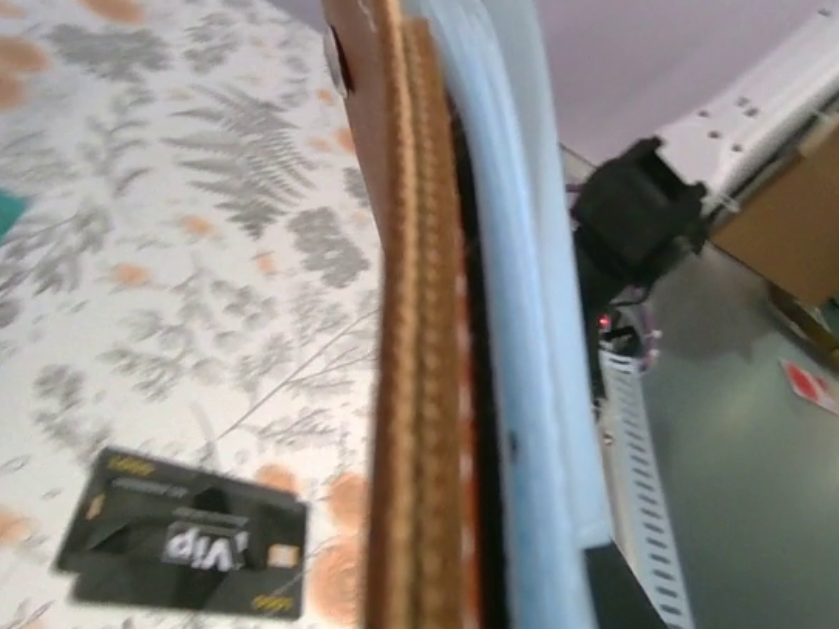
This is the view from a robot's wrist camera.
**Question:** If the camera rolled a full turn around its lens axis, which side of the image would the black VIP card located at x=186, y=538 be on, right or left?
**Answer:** left

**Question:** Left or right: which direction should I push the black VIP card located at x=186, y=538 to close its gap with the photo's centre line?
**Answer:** right

